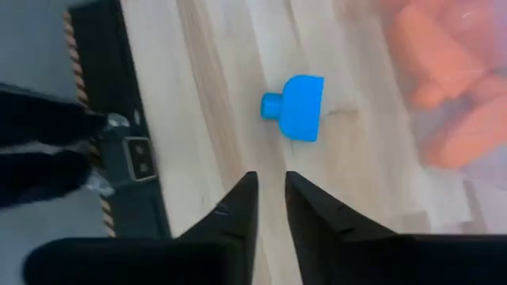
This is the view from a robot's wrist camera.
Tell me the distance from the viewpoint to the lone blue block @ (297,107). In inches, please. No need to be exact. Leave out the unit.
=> 10
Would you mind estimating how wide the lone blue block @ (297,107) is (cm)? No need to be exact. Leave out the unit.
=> 6
